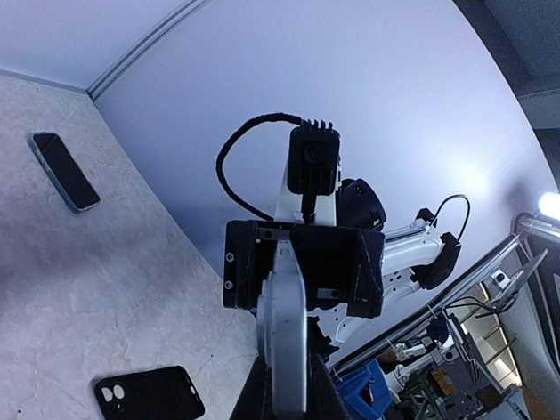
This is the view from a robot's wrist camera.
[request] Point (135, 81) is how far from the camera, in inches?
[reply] 27.9 inches
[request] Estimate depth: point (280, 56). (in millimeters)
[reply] 685 millimeters
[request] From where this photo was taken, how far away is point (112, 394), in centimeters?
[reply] 25.7 centimeters
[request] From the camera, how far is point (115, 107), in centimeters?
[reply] 71.9 centimeters
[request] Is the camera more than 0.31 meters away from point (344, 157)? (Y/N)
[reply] Y
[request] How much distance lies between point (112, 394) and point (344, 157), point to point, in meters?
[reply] 0.649 meters
